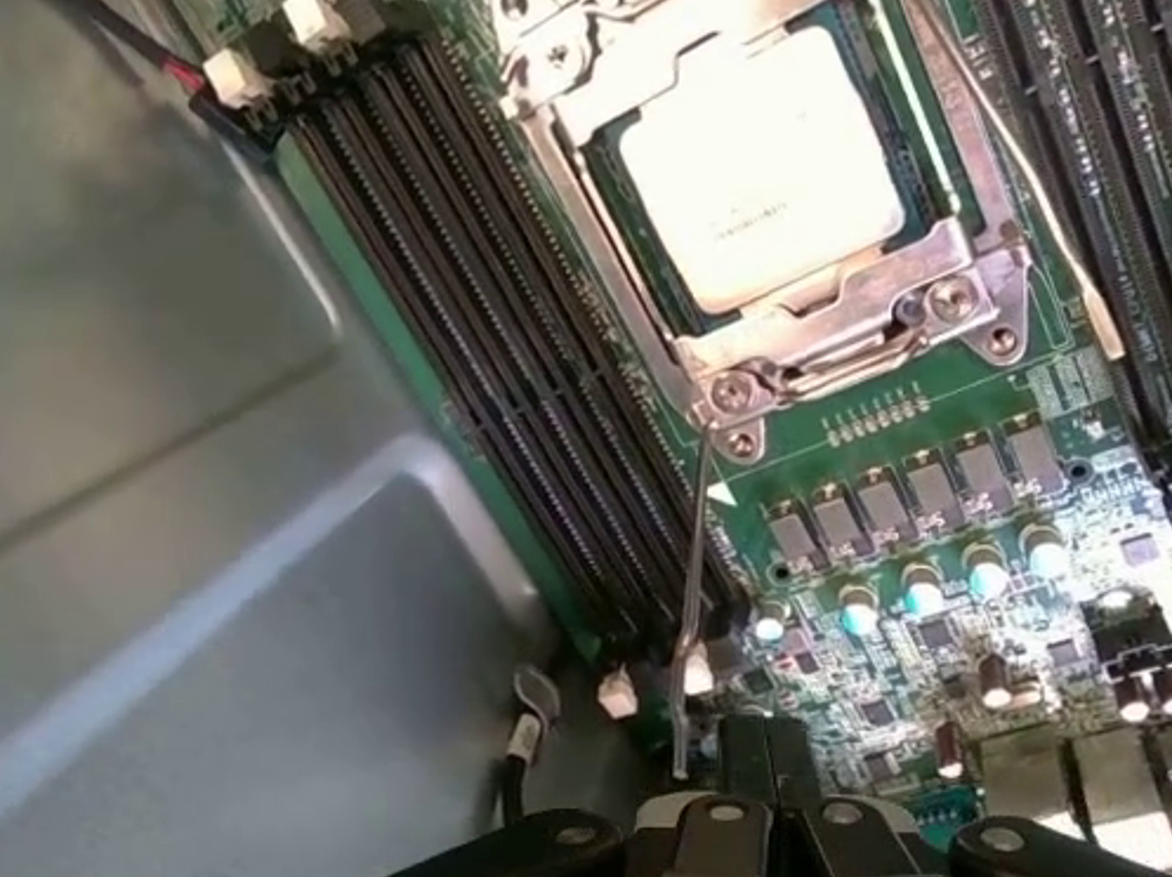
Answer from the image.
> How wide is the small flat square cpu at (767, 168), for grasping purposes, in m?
About 0.043m
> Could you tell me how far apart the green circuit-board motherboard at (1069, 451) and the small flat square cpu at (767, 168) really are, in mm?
About 82mm
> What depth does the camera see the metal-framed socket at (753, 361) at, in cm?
About 18.6cm
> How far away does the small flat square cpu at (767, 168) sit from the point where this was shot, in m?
About 0.166m
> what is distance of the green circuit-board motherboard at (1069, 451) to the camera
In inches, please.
About 7.3in
